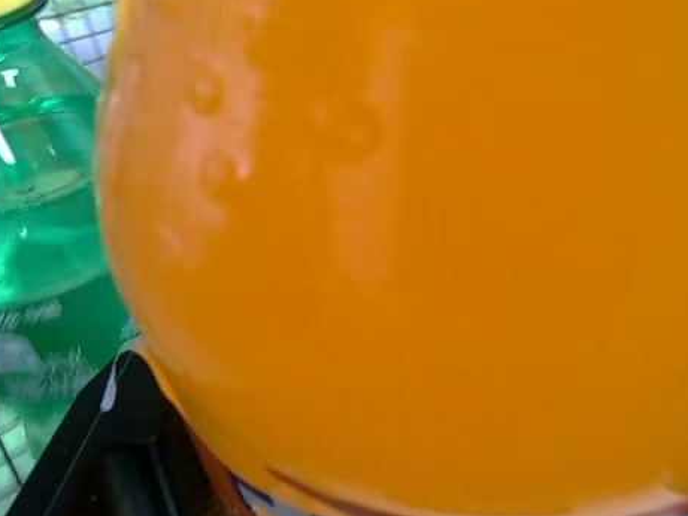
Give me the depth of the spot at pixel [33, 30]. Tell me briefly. It's roughly 11.3 cm from the lens.
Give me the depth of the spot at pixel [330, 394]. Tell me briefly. It's roughly 5.4 cm from the lens.
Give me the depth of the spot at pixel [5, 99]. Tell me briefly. It's roughly 11.1 cm from the lens.
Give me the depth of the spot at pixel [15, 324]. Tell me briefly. It's roughly 12.1 cm from the lens.
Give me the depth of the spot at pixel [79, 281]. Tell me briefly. It's roughly 12.0 cm from the lens.
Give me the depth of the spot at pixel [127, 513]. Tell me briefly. It's roughly 6.7 cm from the lens.
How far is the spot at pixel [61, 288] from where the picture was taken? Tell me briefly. Estimated at 11.9 cm.
